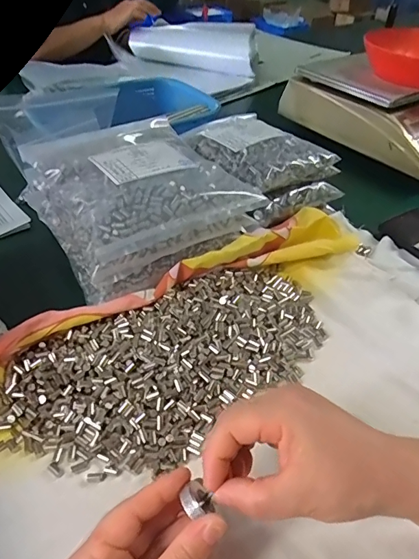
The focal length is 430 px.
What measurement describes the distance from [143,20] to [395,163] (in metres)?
0.722

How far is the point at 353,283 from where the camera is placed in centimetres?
47.5

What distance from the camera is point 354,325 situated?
0.433 m

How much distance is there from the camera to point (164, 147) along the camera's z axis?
1.593 ft

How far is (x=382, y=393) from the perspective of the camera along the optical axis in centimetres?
37.6

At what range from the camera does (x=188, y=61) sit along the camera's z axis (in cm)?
104.5

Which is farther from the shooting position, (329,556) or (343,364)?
(343,364)

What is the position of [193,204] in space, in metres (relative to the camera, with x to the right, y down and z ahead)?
(-0.016, -0.074, 0.423)

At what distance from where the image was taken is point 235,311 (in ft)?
1.394

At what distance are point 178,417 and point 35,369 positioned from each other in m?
0.129

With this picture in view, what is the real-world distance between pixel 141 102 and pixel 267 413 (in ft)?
2.480

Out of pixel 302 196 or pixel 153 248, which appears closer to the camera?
pixel 153 248

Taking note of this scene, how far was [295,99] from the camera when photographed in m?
0.776

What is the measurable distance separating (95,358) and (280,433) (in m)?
0.191

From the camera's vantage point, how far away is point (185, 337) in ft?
1.281

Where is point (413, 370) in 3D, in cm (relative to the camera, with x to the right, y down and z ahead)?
(18.6, 8.3, 39.2)

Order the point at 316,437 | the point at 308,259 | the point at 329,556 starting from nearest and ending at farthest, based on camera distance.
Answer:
the point at 316,437, the point at 329,556, the point at 308,259

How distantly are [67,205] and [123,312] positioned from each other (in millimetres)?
126

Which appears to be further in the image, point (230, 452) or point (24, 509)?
point (24, 509)

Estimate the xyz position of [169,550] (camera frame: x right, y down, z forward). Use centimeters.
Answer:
(-2.1, 13.9, 22.1)

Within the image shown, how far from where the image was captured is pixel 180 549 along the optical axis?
0.727 ft

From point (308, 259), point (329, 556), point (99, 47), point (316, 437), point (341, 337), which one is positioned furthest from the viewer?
point (99, 47)

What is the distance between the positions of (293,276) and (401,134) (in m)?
0.327
